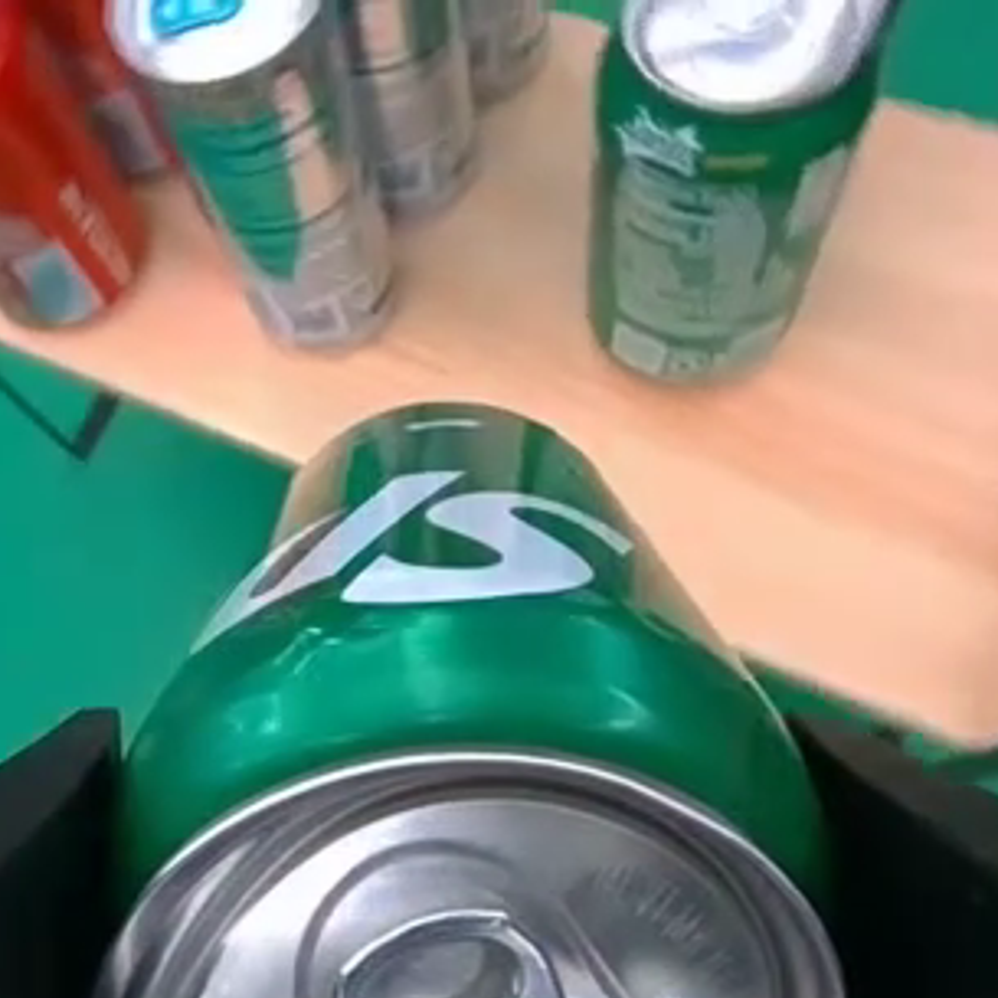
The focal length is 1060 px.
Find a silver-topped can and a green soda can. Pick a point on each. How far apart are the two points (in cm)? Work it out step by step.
Silver-topped can: at (233, 60), depth ~ 24.2 cm
Green soda can: at (734, 83), depth ~ 22.6 cm
Difference across the image ~ 11.0 cm
Depth difference = 24.2 - 22.6 = 1.6 cm
Straight-line distance = sqrt(difference across the image**2 + depth difference**2) = sqrt(11.0**2 + 1.6**2) = 11.1 cm
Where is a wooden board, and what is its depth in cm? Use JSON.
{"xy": [858, 492], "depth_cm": 32.1}
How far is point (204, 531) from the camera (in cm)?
51.3
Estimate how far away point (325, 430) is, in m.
0.358
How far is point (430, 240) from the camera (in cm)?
37.1
